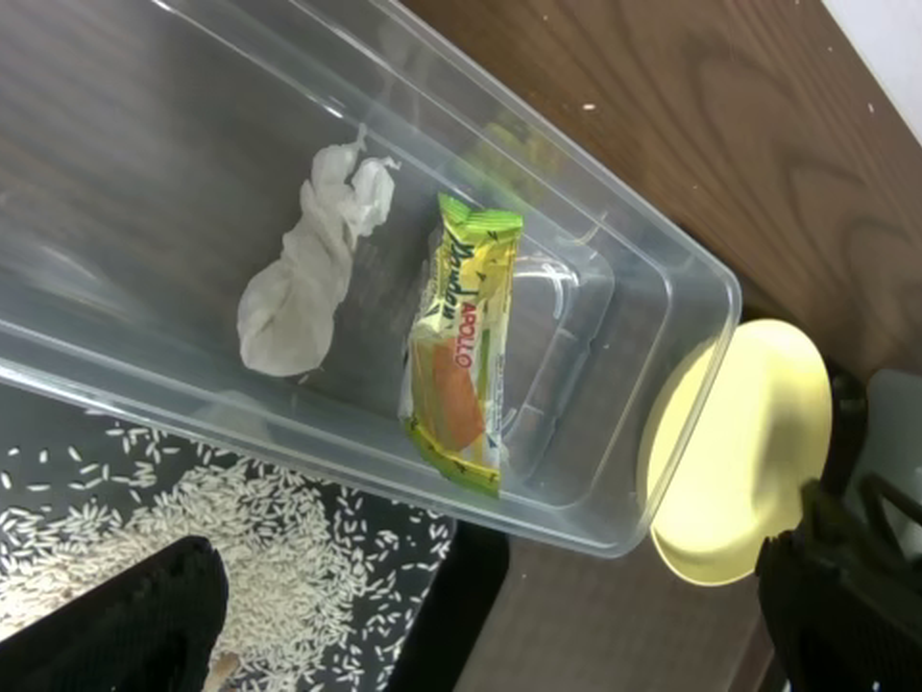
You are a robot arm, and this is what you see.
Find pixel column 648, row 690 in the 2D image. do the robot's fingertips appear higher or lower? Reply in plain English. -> The robot's fingertips are higher in the 2D image.
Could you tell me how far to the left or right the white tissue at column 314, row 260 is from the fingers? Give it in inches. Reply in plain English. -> I need to move sideways to line up with the white tissue at column 314, row 260, and the move is 2.7in left.
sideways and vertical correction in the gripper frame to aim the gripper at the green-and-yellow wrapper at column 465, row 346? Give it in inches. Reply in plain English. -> The in-plane displacement from the gripper axis to the green-and-yellow wrapper at column 465, row 346 amounts to 0.3in left and 1.7in down.
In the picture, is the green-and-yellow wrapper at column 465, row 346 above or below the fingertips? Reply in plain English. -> In the picture, the green-and-yellow wrapper at column 465, row 346 is above the fingertips.
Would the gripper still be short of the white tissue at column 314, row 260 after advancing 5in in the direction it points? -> Yes
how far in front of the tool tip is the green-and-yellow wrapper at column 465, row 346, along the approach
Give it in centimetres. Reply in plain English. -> Counting only the direction the gripper points, the green-and-yellow wrapper at column 465, row 346 is ahead of the jaw tips by 16.3cm.
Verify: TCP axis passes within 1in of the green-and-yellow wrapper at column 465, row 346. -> No
